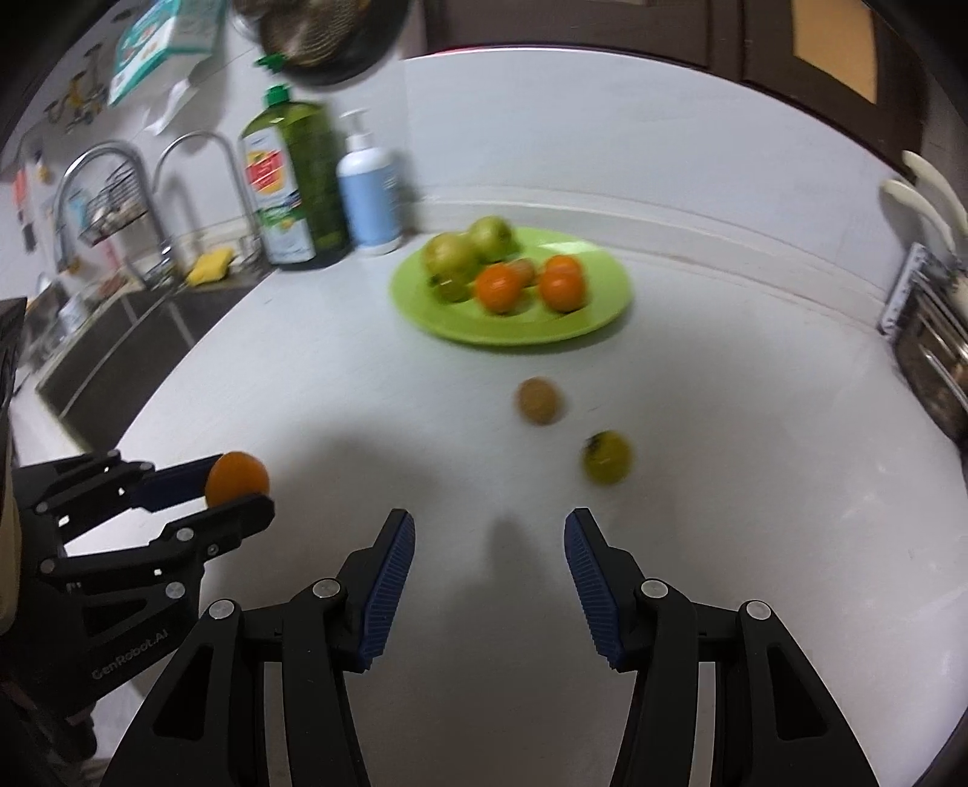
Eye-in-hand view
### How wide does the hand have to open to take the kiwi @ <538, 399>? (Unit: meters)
0.030

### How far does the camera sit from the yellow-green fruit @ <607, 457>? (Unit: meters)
0.186

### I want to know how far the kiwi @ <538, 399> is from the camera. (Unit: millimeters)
223

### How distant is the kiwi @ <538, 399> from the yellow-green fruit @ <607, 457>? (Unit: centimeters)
5.8

